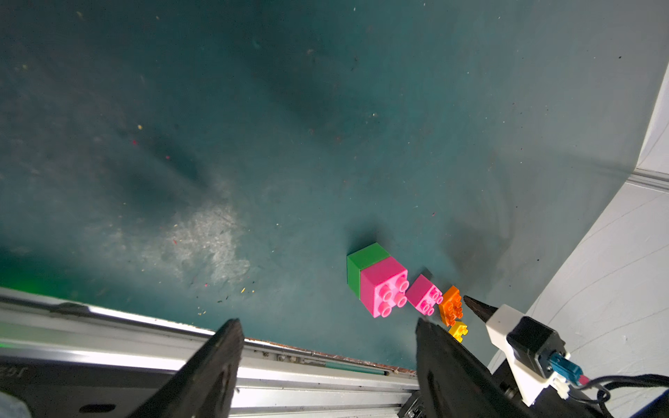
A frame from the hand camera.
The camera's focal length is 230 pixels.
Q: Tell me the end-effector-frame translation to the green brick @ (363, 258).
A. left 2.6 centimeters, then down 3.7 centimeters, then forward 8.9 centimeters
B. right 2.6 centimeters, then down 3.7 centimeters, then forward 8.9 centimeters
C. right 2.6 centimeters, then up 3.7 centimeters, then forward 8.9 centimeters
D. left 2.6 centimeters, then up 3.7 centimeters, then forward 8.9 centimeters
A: B
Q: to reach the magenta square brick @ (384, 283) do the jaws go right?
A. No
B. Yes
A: B
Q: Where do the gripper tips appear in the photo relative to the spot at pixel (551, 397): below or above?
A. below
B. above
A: B
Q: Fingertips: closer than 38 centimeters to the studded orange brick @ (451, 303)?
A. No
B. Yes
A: B
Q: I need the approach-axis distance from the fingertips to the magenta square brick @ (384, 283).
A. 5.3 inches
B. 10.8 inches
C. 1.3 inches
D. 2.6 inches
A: D
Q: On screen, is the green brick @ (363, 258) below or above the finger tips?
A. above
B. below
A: A
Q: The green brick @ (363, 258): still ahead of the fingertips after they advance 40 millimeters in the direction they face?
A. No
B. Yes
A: B
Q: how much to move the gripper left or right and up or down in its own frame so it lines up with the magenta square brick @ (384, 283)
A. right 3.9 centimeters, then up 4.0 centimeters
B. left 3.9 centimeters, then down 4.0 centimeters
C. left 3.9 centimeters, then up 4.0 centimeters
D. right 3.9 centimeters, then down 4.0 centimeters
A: D
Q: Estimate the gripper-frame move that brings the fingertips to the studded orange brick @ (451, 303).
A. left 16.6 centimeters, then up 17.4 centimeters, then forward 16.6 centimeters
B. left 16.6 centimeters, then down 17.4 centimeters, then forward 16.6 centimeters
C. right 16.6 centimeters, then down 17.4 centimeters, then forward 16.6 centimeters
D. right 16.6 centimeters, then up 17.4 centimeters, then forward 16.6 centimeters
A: C
